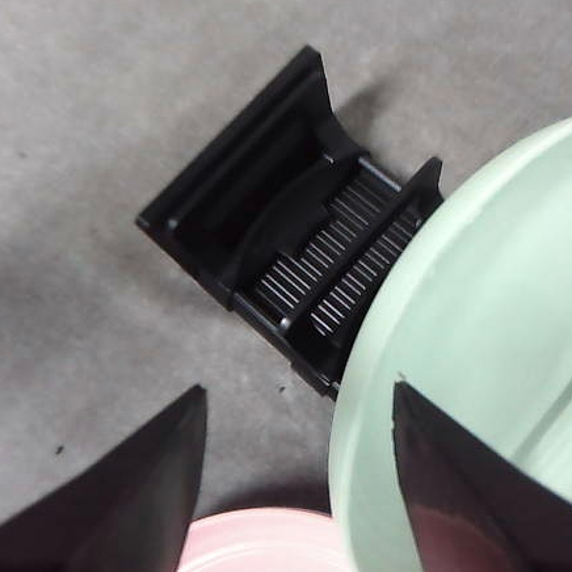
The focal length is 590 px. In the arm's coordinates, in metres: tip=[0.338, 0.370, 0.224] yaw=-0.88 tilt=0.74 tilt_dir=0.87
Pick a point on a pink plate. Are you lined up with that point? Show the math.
Pink plate: pixel (255, 542)
Spot straight below the gripper: (323, 423)
Error right in the picture: about -0.044 m
Error up in the picture: about -0.041 m
Picture right, in the arm's axes = (cos(yaw), sin(yaw)) = (cos(-0.88), sin(-0.88)) = (0.637, -0.771)
Picture up, in the arm's axes = (-sin(yaw), cos(yaw)) = (0.771, 0.637)
Move = error right * picture right + error up * picture up = -0.044 * (0.637, -0.771) + (-0.041) * (0.771, 0.637) = (-0.060, 0.008) m
Target = tip + move = (0.338, 0.370) + (-0.060, 0.008) = (0.278, 0.378) m
Distance to move = sqrt((-0.060)^2 + 0.008^2) = 0.061 m
Lined up (within 0.02 m)? 0.061 >= 0.02, so no
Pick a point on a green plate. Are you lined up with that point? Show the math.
Green plate: pixel (541, 308)
Spot straight below the gripper: (323, 423)
Error right in the picture: about 0.079 m
Error up in the picture: about 0.049 m
Picture right, in the arm's axes = (cos(yaw), sin(yaw)) = (cos(-0.88), sin(-0.88)) = (0.637, -0.771)
Picture up, in the arm's axes = (-sin(yaw), cos(yaw)) = (0.771, 0.637)
Move = error right * picture right + error up * picture up = 0.079 * (0.637, -0.771) + 0.049 * (0.771, 0.637) = (0.088, -0.030) m
Target = tip + move = (0.338, 0.370) + (0.088, -0.030) = (0.426, 0.340) m
Distance to move = sqrt(0.088^2 + (-0.030)^2) = 0.093 m
Lined up (within 0.02 m)? 0.093 >= 0.02, so no
